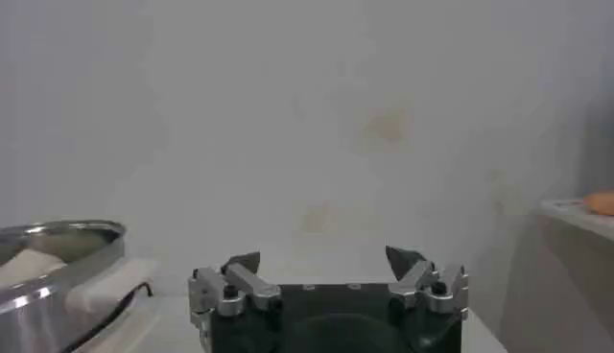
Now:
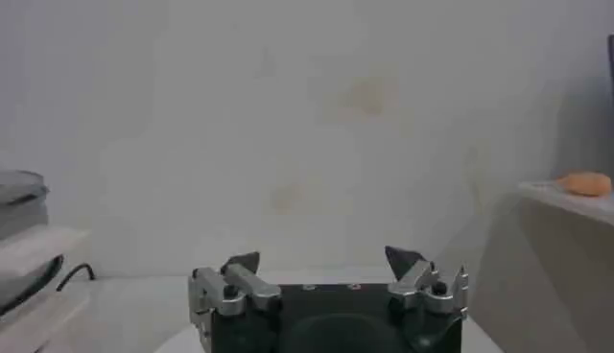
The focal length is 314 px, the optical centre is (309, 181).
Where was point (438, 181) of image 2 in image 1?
[460, 202]
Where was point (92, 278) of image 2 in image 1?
[150, 294]
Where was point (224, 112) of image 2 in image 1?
[259, 147]
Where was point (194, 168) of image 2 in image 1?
[234, 196]
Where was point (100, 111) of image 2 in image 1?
[155, 151]
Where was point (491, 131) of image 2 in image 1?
[511, 152]
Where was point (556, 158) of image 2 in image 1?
[581, 175]
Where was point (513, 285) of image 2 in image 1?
[543, 302]
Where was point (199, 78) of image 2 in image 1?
[236, 118]
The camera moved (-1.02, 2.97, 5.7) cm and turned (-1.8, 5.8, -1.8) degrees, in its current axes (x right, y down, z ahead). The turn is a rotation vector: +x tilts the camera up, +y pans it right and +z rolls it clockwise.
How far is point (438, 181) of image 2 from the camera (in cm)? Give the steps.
Match in image 1: (460, 202)
Lens distortion: small
Without the rotation = (460, 202) rotated by (1.8, -5.8, 1.8) degrees = (422, 195)
Disparity in x = 422 - 438 = -16 px
Pixels from centre = 422 - 309 = 113 px
Depth = (focal length · move right - pixels from centre · move ahead) / disparity = (314 · (-1.02) - 113 · 5.7) / (-16) = (-320.28 - 644.1) / (-16) = -964.38 / (-16) = 60.3 cm
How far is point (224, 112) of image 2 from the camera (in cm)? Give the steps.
Match in image 1: (259, 147)
Lens distortion: small
Without the rotation = (259, 147) rotated by (1.8, -5.8, 1.8) degrees = (227, 134)
Disparity in y = 134 - 112 = 22 px
Pixels from centre = 134 - 181 = -47 px
Depth = (focal length · move down - pixels from centre · move ahead) / disparity = (314 · 2.97 - (-47) · 5.7) / 22 = (932.58 - (-267.9)) / 22 = 1200.48 / 22 = 54.6 cm
